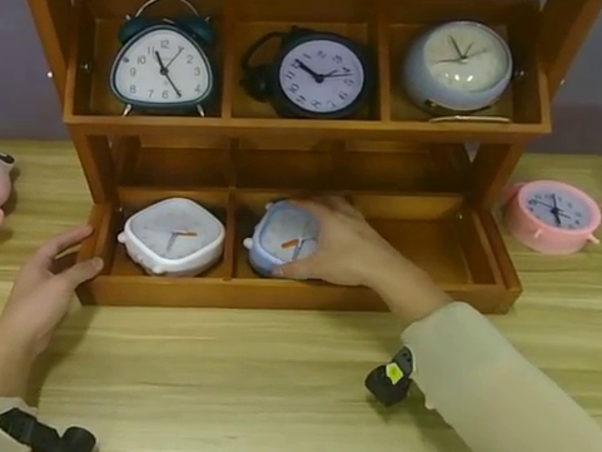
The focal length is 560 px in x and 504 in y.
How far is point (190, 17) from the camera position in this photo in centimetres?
44.8

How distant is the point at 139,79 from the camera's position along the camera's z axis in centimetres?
44.6

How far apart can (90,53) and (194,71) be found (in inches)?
4.30

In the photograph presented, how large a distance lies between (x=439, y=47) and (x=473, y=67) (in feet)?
0.11

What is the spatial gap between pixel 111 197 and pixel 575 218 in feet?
1.65

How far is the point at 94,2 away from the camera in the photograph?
1.505 feet

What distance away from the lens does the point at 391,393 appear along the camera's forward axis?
494mm

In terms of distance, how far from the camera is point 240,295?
54.9cm

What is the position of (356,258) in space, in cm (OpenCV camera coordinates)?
(4.5, 2.9, 48.6)

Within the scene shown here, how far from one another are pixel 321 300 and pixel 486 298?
15.6 centimetres

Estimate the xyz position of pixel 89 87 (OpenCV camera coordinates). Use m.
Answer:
(-0.190, -0.137, 0.482)

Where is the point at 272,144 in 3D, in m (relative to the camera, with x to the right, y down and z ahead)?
(-0.038, -0.119, 0.736)

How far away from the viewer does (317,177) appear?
2.330ft

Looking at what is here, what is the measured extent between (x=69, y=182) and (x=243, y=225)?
0.724 feet

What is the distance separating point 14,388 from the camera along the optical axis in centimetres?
43.9

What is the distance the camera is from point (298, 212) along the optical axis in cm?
60.3

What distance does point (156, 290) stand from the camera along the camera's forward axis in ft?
1.78

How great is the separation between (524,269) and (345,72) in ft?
1.04
